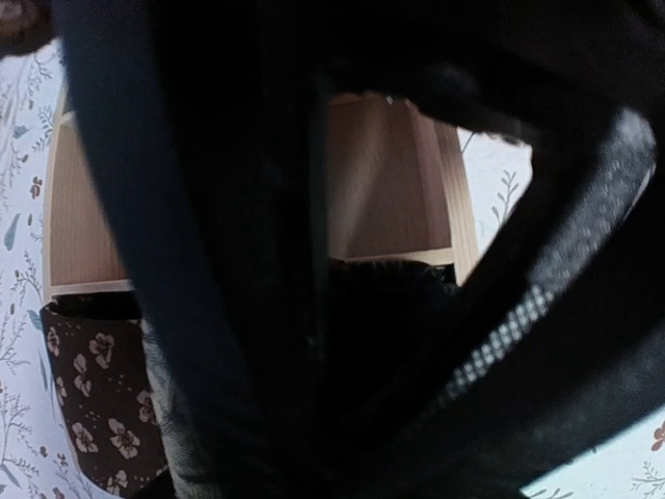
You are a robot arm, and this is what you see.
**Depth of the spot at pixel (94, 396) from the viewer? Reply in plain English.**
The camera is 84 mm from the spot at pixel (94, 396).

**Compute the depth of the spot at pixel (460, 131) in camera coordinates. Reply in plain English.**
141 mm from the camera.

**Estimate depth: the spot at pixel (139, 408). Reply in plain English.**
Looks like 84 mm.

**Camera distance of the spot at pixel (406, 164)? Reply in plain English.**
Estimated at 143 mm.

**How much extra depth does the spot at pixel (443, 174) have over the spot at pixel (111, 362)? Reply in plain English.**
Approximately 56 mm.

